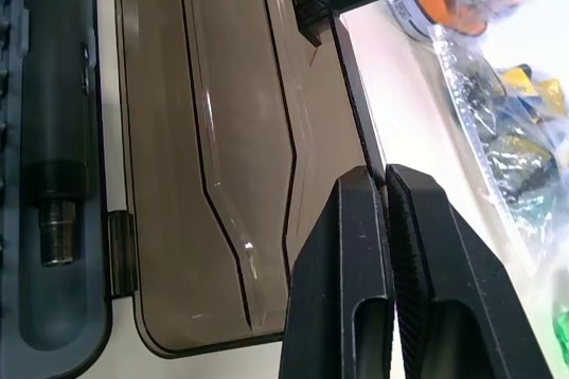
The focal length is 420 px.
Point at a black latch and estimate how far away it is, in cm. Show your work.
Position in the image: (121, 222)
Opposite edges: (119, 210), (125, 295)
Size in pixels = √((125 − 119)² + (295 − 210)²) = 85 px
Physical size ≈ 2.9 cm
Distance from the camera = focal length × physical size / size in pixels = 420 × 2.9 / 85 = 14.3 cm
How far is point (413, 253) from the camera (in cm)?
6.8
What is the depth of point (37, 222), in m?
0.133
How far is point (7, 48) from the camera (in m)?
0.150
